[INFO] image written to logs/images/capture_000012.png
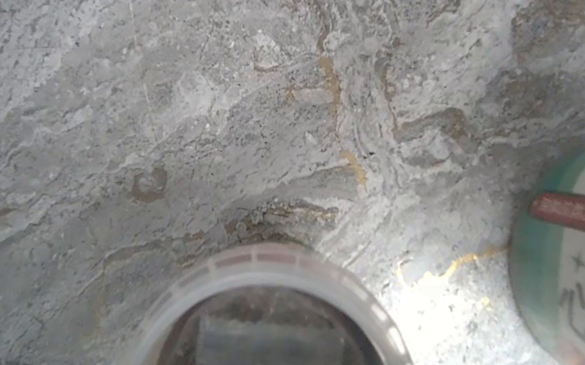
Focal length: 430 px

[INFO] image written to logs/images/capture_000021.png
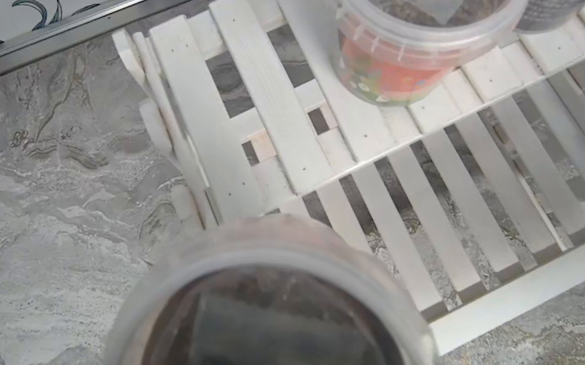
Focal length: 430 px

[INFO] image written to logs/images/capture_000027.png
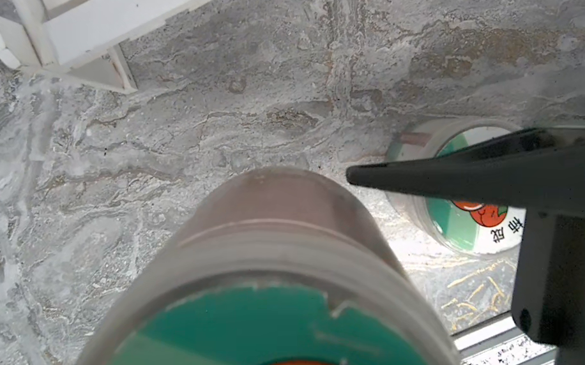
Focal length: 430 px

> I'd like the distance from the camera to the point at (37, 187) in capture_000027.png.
0.334 meters
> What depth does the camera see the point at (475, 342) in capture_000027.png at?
0.376 meters
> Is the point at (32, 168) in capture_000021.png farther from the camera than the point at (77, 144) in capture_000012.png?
yes
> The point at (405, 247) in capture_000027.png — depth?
0.363 meters
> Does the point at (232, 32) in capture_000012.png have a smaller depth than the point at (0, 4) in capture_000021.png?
yes
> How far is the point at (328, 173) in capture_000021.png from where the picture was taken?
0.188 meters
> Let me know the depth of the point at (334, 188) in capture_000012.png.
0.157 meters
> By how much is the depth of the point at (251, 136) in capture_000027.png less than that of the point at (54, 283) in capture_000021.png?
0.105 meters
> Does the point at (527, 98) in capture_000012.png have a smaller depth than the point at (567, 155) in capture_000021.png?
yes
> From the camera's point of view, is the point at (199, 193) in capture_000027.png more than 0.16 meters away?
yes
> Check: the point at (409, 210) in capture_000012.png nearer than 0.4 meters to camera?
yes
